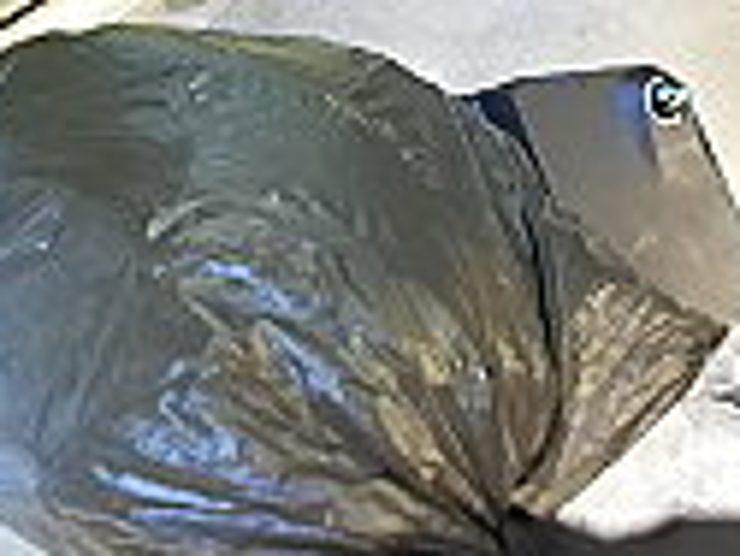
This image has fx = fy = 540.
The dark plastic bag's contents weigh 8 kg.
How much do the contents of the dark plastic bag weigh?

8 kg

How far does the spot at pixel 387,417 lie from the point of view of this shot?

The spot at pixel 387,417 appears at a camera distance of 13.2 centimetres.

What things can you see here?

I can see a dark, shiny plastic bag gathered at one end, a flat greyish-brown panel with a round fitting near its corner, and a pale floor.

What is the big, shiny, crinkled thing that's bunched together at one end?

A dark plastic trash bag

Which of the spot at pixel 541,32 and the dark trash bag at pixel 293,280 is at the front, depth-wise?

Of the spot at pixel 541,32 and the dark trash bag at pixel 293,280, nearest the camera position is the dark trash bag at pixel 293,280.

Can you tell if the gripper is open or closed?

No, I can't make out the gripper clearly enough here to say whether it's open or closed.

